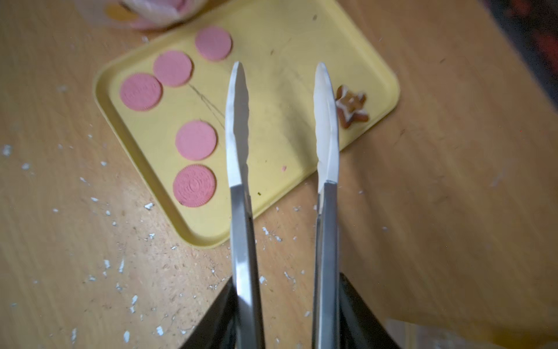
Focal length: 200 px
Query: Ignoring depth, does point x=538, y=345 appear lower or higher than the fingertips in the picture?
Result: lower
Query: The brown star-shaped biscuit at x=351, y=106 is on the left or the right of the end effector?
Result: right
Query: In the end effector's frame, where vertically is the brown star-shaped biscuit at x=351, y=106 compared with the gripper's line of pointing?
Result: up 5.0 cm
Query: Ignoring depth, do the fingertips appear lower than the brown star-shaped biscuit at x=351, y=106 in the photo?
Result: yes
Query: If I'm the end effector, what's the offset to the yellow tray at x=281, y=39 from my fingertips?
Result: left 0.4 cm, up 11.9 cm, forward 23.7 cm
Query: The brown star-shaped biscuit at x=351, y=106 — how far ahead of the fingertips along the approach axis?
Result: 17.7 cm
